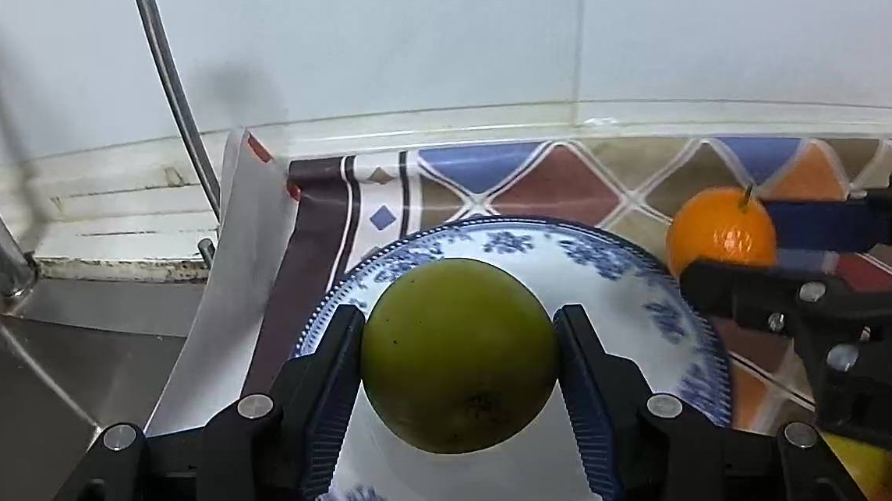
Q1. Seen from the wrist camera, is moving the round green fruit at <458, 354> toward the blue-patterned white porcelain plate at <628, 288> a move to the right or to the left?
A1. right

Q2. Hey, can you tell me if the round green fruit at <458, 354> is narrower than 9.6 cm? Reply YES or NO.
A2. YES

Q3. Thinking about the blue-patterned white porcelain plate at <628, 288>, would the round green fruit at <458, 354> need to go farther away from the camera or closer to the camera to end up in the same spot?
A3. farther

